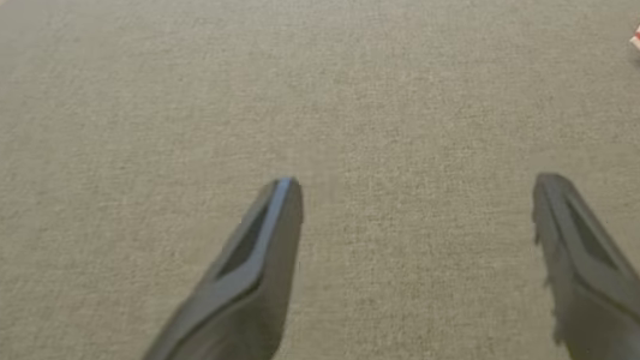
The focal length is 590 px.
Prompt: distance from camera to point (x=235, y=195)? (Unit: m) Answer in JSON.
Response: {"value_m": 0.251}

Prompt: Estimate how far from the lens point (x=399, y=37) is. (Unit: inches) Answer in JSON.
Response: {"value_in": 12.6}

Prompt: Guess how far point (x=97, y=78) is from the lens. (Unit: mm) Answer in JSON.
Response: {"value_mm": 326}

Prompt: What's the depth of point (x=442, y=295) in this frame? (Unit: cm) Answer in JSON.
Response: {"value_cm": 20.9}

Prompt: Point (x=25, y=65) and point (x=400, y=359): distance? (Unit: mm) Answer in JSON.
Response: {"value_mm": 273}

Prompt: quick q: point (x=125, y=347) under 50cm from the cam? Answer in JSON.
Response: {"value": true}

